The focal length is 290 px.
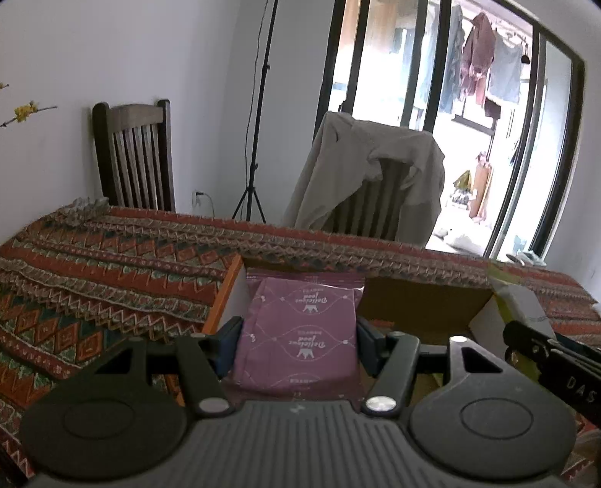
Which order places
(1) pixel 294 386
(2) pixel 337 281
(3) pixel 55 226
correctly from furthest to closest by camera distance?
(3) pixel 55 226 > (2) pixel 337 281 > (1) pixel 294 386

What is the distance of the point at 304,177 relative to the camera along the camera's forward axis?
1.088m

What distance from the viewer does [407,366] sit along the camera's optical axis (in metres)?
0.077

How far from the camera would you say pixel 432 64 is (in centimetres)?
152.7

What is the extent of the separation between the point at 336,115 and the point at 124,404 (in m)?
1.061

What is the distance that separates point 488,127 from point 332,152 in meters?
3.353

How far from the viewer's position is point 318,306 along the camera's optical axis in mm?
139

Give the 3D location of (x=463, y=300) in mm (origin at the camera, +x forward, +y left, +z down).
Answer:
(312, -205, 69)

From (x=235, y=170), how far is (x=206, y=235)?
134.8 centimetres

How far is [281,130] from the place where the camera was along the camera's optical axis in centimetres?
164.0

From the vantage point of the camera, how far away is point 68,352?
203 mm

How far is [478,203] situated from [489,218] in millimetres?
325

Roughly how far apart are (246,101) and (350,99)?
2.134ft

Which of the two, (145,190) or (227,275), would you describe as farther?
(145,190)

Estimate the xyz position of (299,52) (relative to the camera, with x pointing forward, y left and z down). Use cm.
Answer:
(145.4, 0.2, -116.2)

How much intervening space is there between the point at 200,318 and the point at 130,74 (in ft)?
2.559

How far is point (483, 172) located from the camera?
323.9cm

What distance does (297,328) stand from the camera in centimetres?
12.7

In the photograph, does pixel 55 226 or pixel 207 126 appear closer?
pixel 55 226

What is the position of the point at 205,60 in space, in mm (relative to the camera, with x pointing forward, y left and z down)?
(1137, 460, -905)

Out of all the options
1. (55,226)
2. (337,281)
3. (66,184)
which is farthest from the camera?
(66,184)

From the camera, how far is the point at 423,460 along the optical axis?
0.127ft

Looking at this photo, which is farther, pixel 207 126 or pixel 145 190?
pixel 207 126
